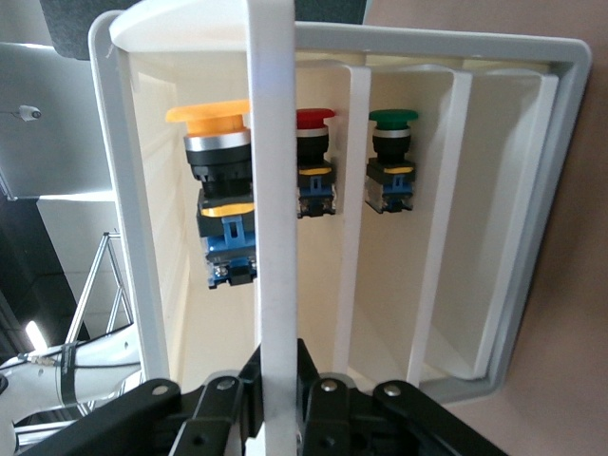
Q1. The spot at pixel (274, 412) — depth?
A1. 132 millimeters.

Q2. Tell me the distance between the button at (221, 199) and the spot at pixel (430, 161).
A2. 158 millimeters.

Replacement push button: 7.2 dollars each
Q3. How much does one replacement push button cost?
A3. One replacement push button costs 7.2 dollars.

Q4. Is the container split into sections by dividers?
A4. Yes, it has several dividers.

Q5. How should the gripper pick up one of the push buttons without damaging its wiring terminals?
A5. Grip it gently by the cap or collar.

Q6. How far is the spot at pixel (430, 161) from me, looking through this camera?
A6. 261 millimeters.

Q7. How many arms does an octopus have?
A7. Eight arms.

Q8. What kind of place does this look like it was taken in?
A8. It looks like an indoor workspace or lab with robot equipment and ceiling lights.

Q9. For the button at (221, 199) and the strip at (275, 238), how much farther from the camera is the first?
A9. 60 millimeters.

